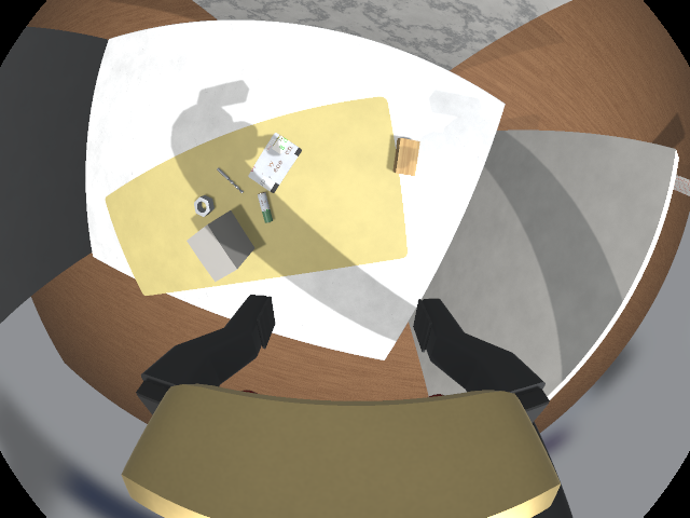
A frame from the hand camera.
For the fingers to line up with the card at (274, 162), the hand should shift 4.5 in to the left.
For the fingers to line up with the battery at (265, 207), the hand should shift 5.2 in to the left.
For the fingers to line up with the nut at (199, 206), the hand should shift 10.4 in to the left.
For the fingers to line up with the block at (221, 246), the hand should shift 7.3 in to the left.
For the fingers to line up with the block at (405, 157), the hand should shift 3.4 in to the right.
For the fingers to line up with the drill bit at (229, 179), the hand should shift 7.7 in to the left.
